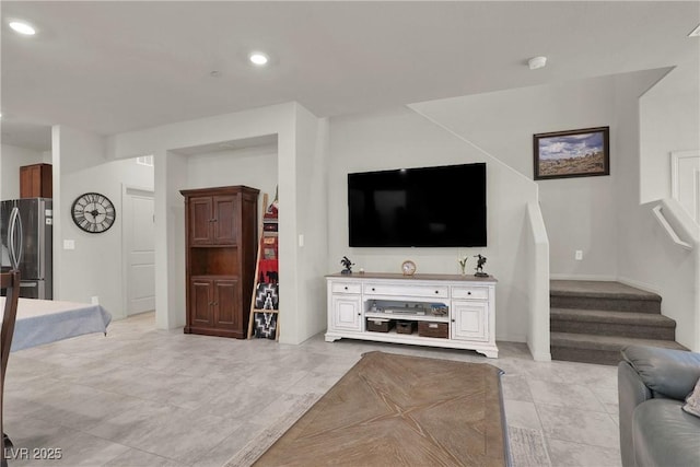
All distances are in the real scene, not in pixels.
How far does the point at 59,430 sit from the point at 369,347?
2600mm

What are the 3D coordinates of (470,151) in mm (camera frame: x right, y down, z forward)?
(1427, -968, 3926)

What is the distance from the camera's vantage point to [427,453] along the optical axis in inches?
44.3

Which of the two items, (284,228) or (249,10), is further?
(284,228)

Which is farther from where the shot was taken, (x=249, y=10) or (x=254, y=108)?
(x=254, y=108)

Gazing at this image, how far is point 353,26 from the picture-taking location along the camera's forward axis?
2.41m

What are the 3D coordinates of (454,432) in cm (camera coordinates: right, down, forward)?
(39, 74, 124)

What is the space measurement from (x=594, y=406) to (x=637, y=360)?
3.65 feet

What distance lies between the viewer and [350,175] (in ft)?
14.1

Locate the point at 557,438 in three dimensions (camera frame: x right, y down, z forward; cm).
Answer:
(122, 120, 195)

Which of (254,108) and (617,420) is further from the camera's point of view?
(254,108)

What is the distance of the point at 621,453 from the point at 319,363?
2.27 m

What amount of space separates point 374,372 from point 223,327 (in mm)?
2962

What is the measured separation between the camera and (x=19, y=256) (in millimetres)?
4410

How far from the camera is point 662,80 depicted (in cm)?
338

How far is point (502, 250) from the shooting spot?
3846 millimetres

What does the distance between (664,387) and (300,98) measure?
367 centimetres

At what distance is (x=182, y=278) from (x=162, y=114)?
85.9 inches

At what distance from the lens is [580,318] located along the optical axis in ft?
11.1

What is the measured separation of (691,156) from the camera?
359 centimetres

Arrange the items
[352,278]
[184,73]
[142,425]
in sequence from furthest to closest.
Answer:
1. [352,278]
2. [184,73]
3. [142,425]

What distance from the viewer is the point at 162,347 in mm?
3709

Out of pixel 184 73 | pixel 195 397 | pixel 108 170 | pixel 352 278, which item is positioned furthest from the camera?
pixel 108 170
